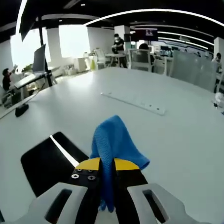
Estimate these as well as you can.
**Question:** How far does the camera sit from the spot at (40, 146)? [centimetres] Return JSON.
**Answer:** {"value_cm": 22.7}

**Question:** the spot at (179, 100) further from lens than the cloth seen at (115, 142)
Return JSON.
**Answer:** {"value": true}

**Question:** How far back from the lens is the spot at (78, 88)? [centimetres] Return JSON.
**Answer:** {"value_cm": 57.3}

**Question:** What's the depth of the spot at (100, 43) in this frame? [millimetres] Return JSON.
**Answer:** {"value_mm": 4949}

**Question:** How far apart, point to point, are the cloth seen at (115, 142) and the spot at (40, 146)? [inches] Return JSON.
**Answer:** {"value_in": 9.0}

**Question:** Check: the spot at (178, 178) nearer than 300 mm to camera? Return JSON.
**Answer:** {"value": true}

